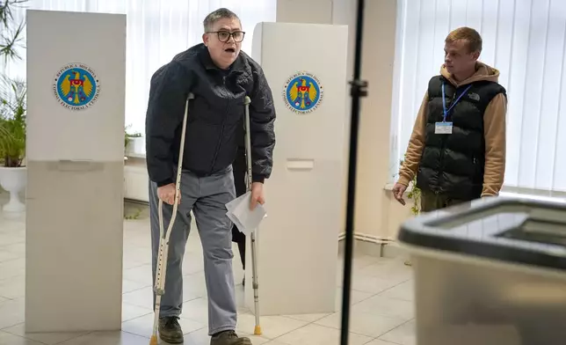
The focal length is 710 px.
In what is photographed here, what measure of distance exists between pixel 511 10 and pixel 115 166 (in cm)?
269

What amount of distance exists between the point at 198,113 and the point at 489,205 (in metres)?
1.82

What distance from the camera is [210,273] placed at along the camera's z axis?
10.1 feet

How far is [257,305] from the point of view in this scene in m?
3.42

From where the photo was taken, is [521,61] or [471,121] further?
[521,61]

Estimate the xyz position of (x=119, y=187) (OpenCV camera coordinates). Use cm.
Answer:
(-75, 7, 325)

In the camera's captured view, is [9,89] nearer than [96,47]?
No

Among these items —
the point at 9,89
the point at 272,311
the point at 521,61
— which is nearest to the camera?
the point at 272,311

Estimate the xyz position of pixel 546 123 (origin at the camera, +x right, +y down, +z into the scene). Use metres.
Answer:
(1.64, -0.30, 4.43)

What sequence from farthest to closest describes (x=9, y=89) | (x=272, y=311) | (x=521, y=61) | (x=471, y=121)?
(x=9, y=89) > (x=521, y=61) > (x=272, y=311) > (x=471, y=121)

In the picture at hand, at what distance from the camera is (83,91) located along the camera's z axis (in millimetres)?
3178

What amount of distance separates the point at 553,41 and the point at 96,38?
9.07 ft

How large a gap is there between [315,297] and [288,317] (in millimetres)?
183

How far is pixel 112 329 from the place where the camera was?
337 centimetres

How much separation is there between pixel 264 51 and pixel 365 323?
147 cm

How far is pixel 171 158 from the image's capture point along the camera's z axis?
118 inches

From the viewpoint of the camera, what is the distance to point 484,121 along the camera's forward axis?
3107 millimetres

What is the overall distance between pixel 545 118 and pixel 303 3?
178cm

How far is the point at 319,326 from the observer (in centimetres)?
358

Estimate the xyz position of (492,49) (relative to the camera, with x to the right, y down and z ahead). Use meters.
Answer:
(1.34, -0.78, 4.56)

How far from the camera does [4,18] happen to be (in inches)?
273

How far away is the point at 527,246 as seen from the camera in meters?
1.04

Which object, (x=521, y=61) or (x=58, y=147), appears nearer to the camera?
(x=58, y=147)
